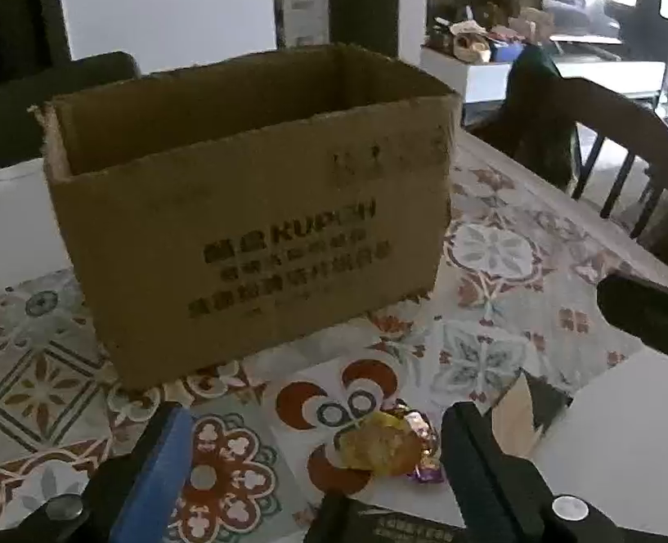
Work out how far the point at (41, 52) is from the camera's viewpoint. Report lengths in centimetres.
Approx. 117.5 centimetres.
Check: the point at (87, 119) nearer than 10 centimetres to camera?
No.
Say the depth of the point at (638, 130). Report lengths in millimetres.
Approx. 548 millimetres.
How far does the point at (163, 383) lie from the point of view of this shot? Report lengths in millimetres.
Approx. 295 millimetres.
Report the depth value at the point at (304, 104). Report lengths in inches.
Approx. 15.2 inches.
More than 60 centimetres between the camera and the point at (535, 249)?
No.
